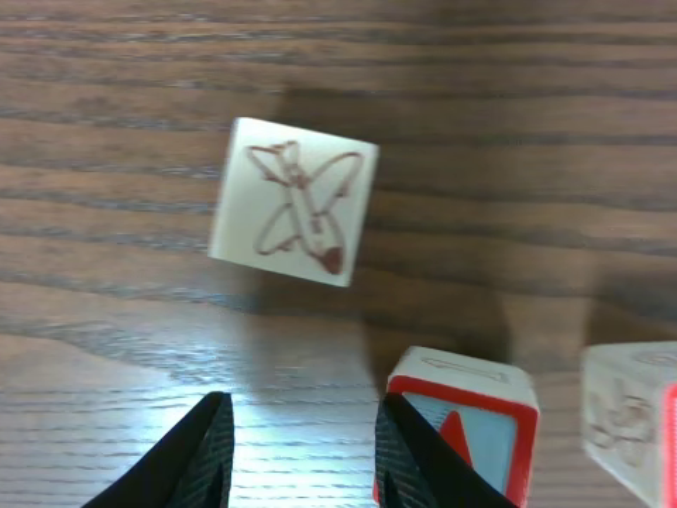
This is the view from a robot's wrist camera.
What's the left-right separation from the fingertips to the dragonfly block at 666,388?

Right 7.6 cm

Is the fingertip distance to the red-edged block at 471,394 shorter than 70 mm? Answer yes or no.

Yes

